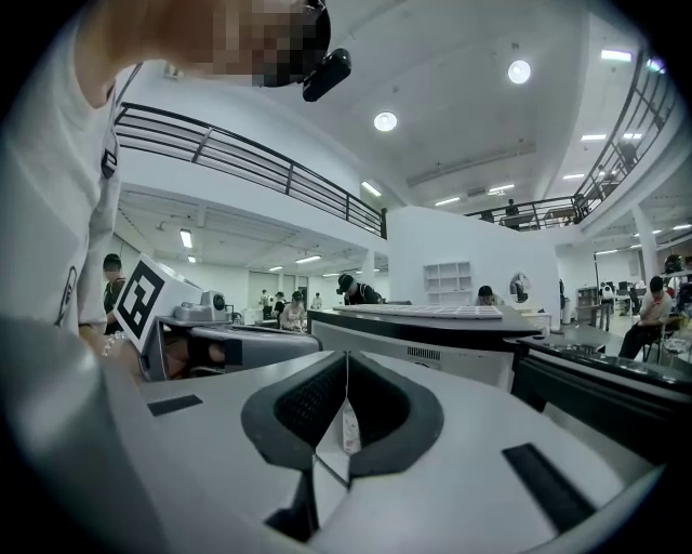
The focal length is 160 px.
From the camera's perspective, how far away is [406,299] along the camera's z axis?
3.967 metres

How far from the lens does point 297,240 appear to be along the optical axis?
354.2cm

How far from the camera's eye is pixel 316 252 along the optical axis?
16.853ft

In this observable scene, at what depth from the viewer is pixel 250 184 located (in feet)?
6.491

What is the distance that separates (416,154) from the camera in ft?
15.900

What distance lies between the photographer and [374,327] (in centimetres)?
25.0

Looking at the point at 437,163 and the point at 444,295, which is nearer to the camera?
the point at 444,295

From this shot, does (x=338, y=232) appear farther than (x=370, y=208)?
No

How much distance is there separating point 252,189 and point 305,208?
2.996 feet

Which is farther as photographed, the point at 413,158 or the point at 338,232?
the point at 413,158

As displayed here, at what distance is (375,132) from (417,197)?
4261mm

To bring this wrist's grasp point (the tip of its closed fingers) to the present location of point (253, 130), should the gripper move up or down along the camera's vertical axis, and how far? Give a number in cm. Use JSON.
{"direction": "up", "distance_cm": 268.2}

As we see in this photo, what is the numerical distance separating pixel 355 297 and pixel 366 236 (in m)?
2.111

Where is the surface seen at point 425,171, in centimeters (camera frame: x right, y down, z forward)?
(318.7, -403.7, 566.3)

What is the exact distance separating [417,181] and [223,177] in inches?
279.83

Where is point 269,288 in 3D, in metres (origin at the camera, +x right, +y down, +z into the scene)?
(-3.466, 0.760, 7.018)

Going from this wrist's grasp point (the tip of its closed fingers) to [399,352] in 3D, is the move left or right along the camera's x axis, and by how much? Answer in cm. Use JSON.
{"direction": "right", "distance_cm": 15.5}

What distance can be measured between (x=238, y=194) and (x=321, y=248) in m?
3.105

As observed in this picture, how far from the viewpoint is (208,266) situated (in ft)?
17.668

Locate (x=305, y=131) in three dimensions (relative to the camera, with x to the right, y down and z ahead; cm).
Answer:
(-96.5, -330.3, 312.5)

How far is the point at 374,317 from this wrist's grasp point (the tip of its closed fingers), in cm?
18.5

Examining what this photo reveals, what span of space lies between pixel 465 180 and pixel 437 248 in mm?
4822

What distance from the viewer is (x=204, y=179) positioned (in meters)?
1.533

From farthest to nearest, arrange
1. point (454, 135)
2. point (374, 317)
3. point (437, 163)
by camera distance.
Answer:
point (437, 163)
point (454, 135)
point (374, 317)

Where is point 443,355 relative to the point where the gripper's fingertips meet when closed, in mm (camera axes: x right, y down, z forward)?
(240, 148, 229)

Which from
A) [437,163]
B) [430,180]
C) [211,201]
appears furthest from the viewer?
[430,180]

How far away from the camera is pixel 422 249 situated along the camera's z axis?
3.855 metres
